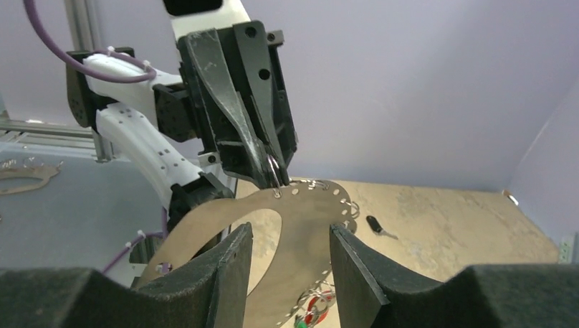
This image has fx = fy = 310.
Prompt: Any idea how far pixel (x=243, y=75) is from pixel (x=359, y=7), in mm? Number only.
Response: 495

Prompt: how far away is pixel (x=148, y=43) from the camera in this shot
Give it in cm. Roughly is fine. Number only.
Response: 62

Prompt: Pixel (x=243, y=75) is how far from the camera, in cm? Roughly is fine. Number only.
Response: 21

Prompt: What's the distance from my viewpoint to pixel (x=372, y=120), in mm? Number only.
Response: 733

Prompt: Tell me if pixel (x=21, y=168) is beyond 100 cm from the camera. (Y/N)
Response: N

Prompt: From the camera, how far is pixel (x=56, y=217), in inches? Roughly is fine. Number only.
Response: 22

